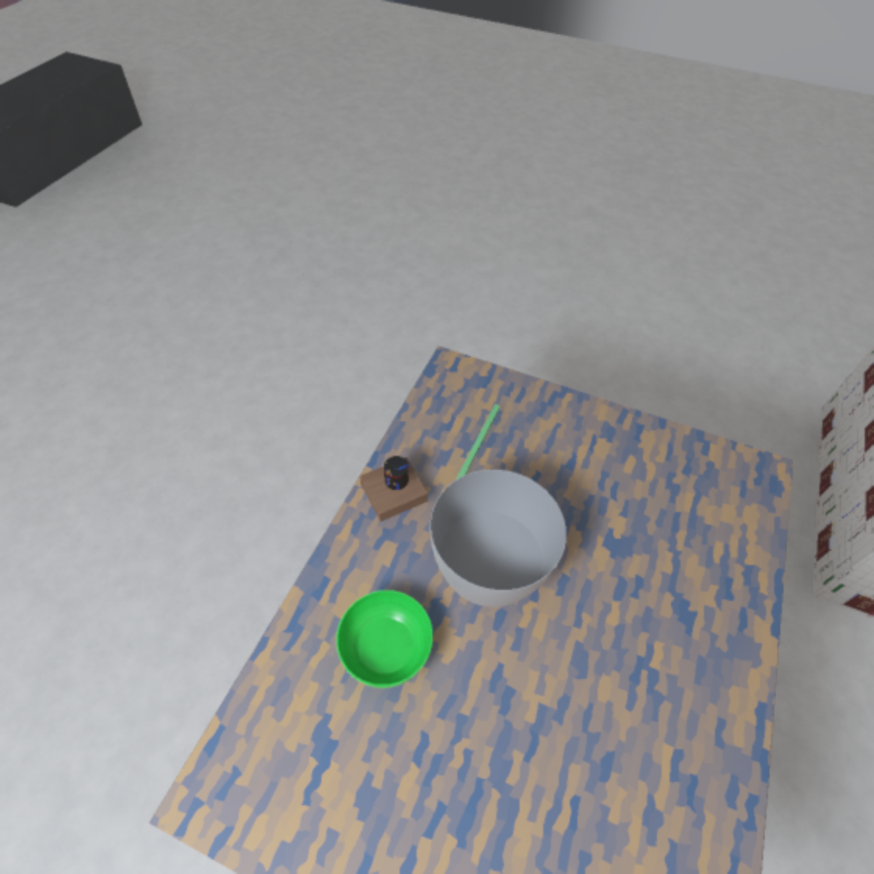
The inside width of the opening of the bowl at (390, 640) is 5 inches.
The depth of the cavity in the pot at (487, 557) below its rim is 4 inches.
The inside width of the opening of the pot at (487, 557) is 7 inches.
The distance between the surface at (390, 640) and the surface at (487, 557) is 7 inches.
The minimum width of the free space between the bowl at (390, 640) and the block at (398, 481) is 5 inches.
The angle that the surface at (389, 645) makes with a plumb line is 90 deg.
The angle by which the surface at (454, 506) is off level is 79 deg.
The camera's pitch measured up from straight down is 37 deg.
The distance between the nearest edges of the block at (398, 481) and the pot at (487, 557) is 2 inches.
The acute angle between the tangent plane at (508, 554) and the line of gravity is 90 deg.
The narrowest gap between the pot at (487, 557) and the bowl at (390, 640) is 2 inches.
